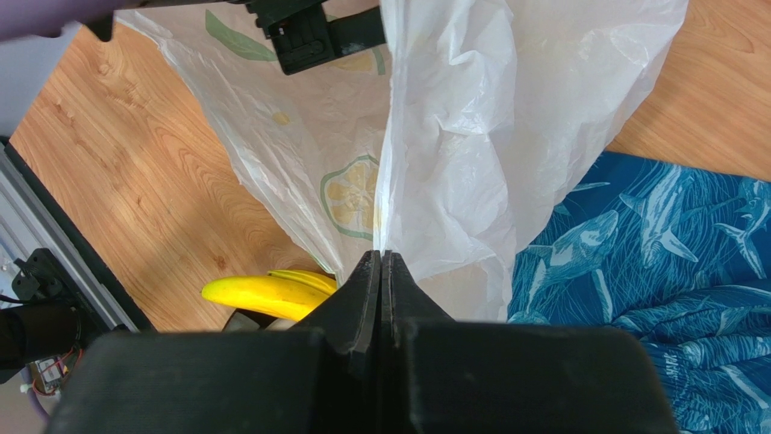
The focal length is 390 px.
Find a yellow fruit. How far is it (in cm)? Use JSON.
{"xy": [279, 297], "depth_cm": 30.8}
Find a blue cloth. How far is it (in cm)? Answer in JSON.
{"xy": [646, 261], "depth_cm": 29.2}
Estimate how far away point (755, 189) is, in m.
0.28
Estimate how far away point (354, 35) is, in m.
0.25
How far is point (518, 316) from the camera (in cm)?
31.9
